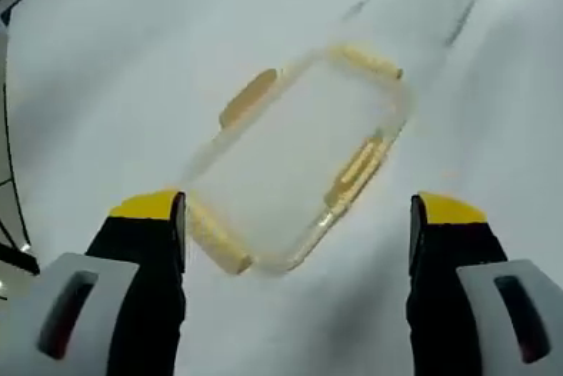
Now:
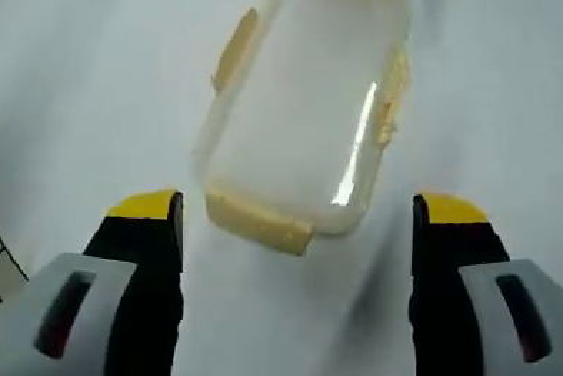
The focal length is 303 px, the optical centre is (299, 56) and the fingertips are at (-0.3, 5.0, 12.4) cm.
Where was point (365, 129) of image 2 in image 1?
[324, 198]
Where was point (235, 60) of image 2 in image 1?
[244, 107]
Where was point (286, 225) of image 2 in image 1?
[235, 248]
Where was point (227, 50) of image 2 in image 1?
[239, 98]
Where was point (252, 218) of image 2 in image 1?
[211, 235]
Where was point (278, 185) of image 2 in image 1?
[244, 217]
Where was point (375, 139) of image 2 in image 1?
[328, 209]
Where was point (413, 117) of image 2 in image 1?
[372, 202]
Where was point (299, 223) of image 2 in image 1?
[246, 252]
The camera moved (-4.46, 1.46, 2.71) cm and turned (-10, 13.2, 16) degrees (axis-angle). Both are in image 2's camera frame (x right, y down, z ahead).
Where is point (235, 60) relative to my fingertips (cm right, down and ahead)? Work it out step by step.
Match in image 1: (244, 107)
Lens distortion: small
With the camera's turn undone = (244, 107) rotated by (10, -13.2, -16) degrees = (180, 79)
Shift in x = 180 - 235 = -55 px
Pixels from centre = 180 - 299 = -119 px
Depth = (focal length × move right - pixels from centre × move ahead) / shift = (303 × (-4.46) - (-119) × 2.71) / (-55) = (-1351.38 - (-322.49)) / (-55) = -1028.89 / (-55) = 18.7 cm
Right of the camera = (x - centre x) × depth / focal length = (235 - 299) × 18.7 / 303 = -3.9 cm
Down from the camera = (y - centre y) × depth / focal length = (60 - 56) × 18.7 / 303 = 0.2 cm
From the fingertips = (right, down, depth) - fingertips = (-3.9, 0.2, 18.7) - (-0.3, 5.0, 12.4) = (-3.6, -4.8, 6.3) cm
Would the fingertips close on that exact spot? no
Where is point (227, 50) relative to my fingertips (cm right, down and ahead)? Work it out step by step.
Match in image 1: (239, 98)
Lens distortion: small
With the camera's turn undone = (239, 98) rotated by (10, -13.2, -16) degrees = (171, 72)
Shift in x = 171 - 227 = -56 px
Pixels from centre = 171 - 299 = -128 px
Depth = (focal length × move right - pixels from centre × move ahead) / shift = (303 × (-4.46) - (-128) × 2.71) / (-56) = (-1351.38 - (-346.88)) / (-56) = -1004.5 / (-56) = 17.9 cm
Right of the camera = (x - centre x) × depth / focal length = (227 - 299) × 17.9 / 303 = -4.3 cm
Down from the camera = (y - centre y) × depth / focal length = (50 - 56) × 17.9 / 303 = -0.4 cm
From the fingertips = (right, down, depth) - fingertips = (-4.3, -0.4, 17.9) - (-0.3, 5.0, 12.4) = (-4.0, -5.4, 5.5) cm
Would the fingertips close on that exact spot? no
